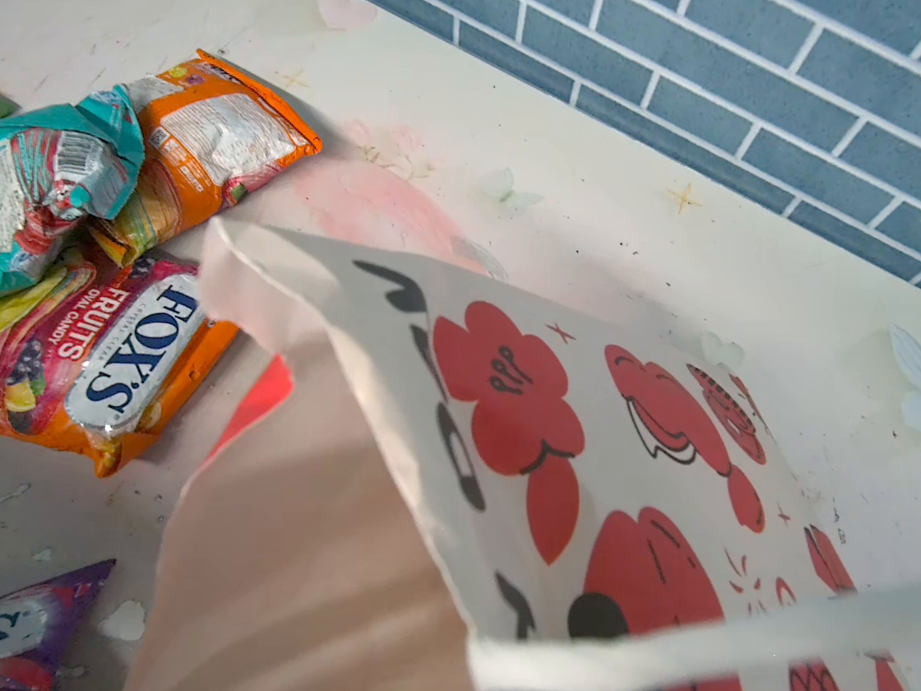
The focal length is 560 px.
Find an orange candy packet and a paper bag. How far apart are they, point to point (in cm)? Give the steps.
Orange candy packet: pixel (71, 365), depth ≈ 28.0 cm
Paper bag: pixel (461, 392), depth ≈ 11.2 cm
Difference across the image ≈ 21.9 cm
Depth difference = 28.0 - 11.2 = 16.8 cm
Total distance = √(difference across the image² + depth difference²) = √(21.9² + 16.8²) = 27.6 cm
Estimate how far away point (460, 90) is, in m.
0.47
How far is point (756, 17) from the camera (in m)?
0.39
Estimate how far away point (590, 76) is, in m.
0.49
